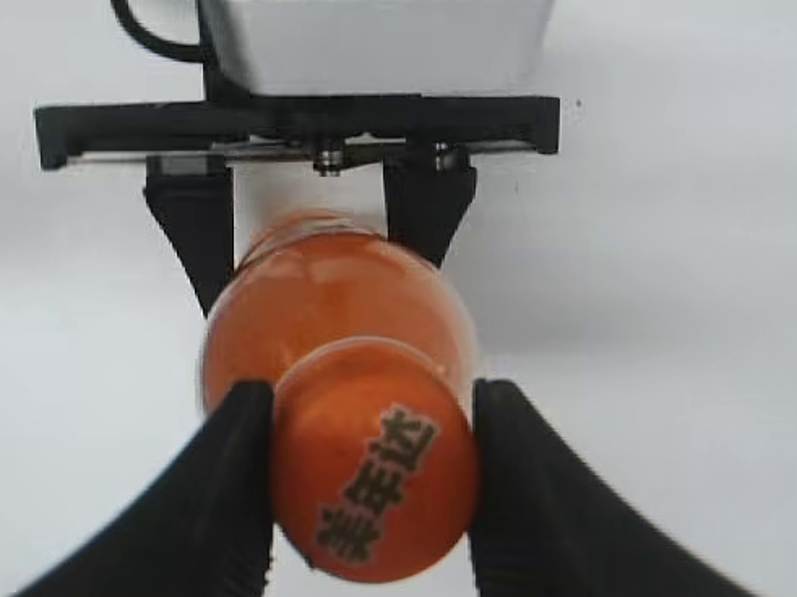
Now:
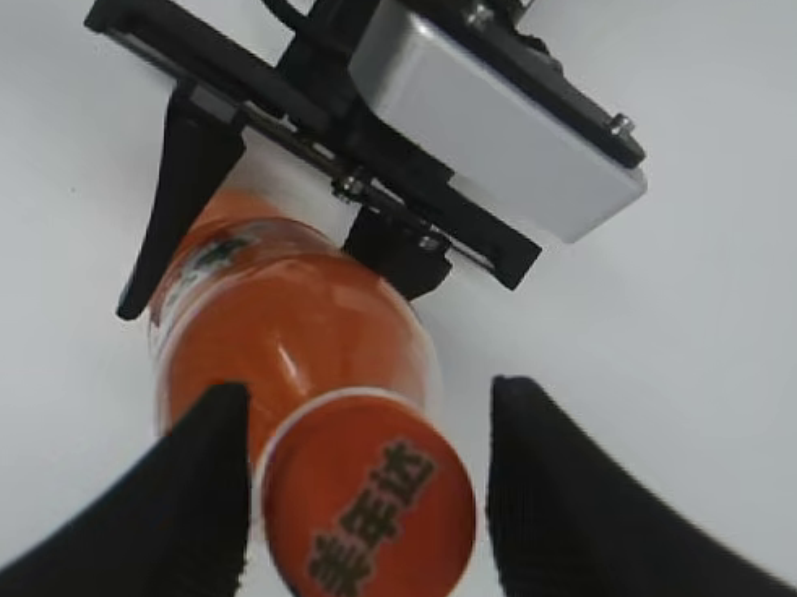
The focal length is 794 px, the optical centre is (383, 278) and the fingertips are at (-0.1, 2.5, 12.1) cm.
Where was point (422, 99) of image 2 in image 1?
[285, 53]
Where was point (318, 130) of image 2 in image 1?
[271, 131]
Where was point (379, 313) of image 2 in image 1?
[368, 274]
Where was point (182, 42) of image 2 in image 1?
[131, 132]
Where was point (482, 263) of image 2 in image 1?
[516, 147]
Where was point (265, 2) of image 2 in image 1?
[165, 55]
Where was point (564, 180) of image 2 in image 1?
[467, 35]
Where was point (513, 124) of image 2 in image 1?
[378, 18]
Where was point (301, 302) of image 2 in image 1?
[287, 290]
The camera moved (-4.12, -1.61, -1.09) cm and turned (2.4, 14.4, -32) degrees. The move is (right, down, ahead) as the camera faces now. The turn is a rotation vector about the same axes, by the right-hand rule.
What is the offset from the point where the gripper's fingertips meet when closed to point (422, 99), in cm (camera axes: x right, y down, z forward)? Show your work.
Same point in image 1: (285, 53)
Lens distortion: small
Corrected for the turn = (285, 53) rotated by (-2.4, -14.4, 32) degrees = (219, 5)
Disparity in x = 219 - 422 = -203 px
Pixels from centre = 219 - 383 = -164 px
Depth = (focal length * move right - pixels from centre * move ahead) / disparity = (794 * (-4.12) - (-164) * (-1.09)) / (-203) = (-3271.28 - 178.76) / (-203) = -3450.04 / (-203) = 17.0 cm
Right of the camera = (x - centre x) * depth / focal length = (422 - 383) * 17.0 / 794 = 0.8 cm
Down from the camera = (y - centre y) * depth / focal length = (99 - 278) * 17.0 / 794 = -3.8 cm
Offset = (right, down, depth) - fingertips = (0.8, -3.8, 17.0) - (-0.1, 2.5, 12.1) = (0.9, -6.3, 4.9) cm
Between the fingers? no
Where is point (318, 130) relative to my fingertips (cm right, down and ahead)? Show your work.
Same point in image 1: (271, 131)
Lens distortion: small
Corrected for the turn = (271, 131) rotated by (-2.4, -14.4, 32) degrees = (162, 62)
Disparity in x = 162 - 318 = -156 px
Pixels from centre = 162 - 383 = -221 px
Depth = (focal length * move right - pixels from centre * move ahead) / disparity = (794 * (-4.12) - (-221) * (-1.09)) / (-156) = (-3271.28 - 240.89) / (-156) = -3512.17 / (-156) = 22.5 cm
Right of the camera = (x - centre x) * depth / focal length = (318 - 383) * 22.5 / 794 = -1.8 cm
Down from the camera = (y - centre y) * depth / focal length = (130 - 278) * 22.5 / 794 = -4.2 cm
Offset = (right, down, depth) - fingertips = (-1.8, -4.2, 22.5) - (-0.1, 2.5, 12.1) = (-1.7, -6.7, 10.4) cm
Between the fingers? no
